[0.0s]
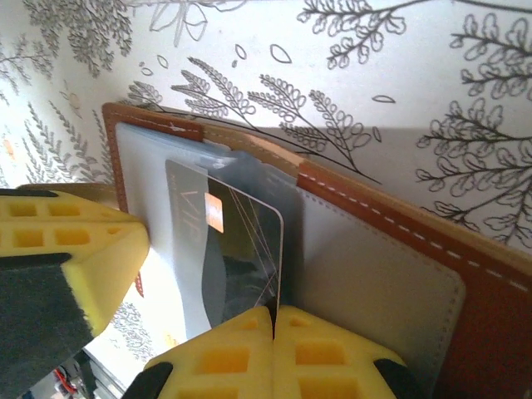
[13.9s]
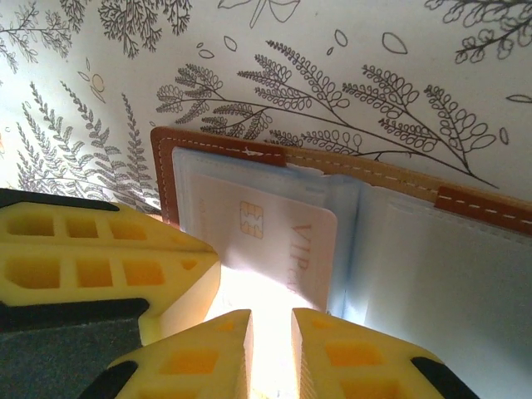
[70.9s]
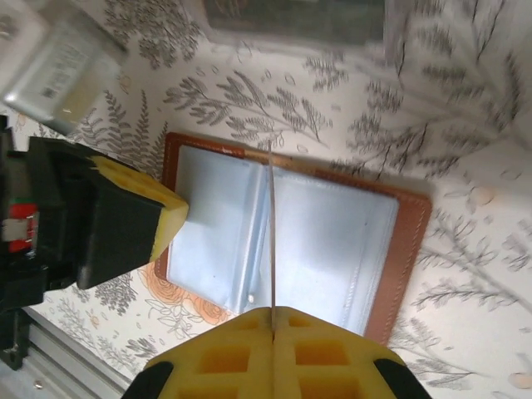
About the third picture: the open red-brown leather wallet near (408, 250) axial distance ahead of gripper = 6.4 centimetres
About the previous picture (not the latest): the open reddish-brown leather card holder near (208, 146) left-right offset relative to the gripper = 2.2 centimetres left
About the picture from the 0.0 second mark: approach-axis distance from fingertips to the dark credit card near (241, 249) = 1.4 centimetres
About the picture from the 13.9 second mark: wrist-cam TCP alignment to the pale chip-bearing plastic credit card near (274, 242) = 0.1 centimetres right, 1.7 centimetres up
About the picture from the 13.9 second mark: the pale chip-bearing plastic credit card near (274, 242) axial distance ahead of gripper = 1.6 centimetres
